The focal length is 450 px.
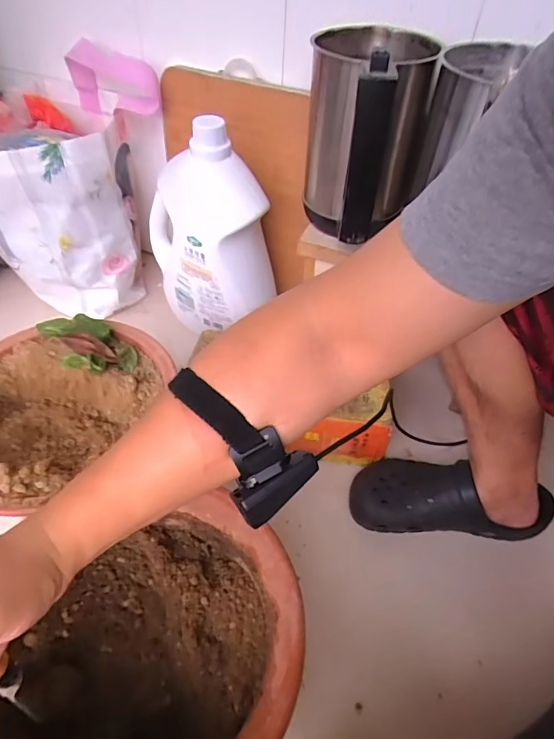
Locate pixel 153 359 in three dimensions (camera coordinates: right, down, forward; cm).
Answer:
(-16.2, -1.3, 58.3)

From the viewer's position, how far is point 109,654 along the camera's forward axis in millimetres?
460

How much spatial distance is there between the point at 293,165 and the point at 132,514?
611mm

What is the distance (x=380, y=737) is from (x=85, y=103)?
1047mm

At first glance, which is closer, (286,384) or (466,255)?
(466,255)

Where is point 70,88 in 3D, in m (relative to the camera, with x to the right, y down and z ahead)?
(-0.365, -0.496, 0.790)

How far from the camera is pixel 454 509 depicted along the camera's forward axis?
584 millimetres

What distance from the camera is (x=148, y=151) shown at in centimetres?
84.7

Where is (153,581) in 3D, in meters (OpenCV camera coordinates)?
(-0.131, 0.226, 0.476)

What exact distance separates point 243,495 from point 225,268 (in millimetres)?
451

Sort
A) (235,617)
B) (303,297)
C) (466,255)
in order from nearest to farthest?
(466,255), (303,297), (235,617)

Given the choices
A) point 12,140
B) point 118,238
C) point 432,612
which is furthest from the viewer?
point 118,238

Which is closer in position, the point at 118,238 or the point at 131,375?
the point at 131,375

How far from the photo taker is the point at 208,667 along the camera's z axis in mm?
425

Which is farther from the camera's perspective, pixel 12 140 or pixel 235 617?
pixel 12 140

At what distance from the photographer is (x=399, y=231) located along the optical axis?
271 millimetres

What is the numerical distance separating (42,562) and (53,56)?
104.5cm

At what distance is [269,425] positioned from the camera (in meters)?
0.31

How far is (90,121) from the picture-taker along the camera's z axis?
0.84m

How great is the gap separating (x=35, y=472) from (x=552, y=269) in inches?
19.29

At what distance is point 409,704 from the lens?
495mm

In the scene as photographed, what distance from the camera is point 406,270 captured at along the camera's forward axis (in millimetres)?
269

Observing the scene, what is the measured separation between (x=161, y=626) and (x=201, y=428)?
0.30 m
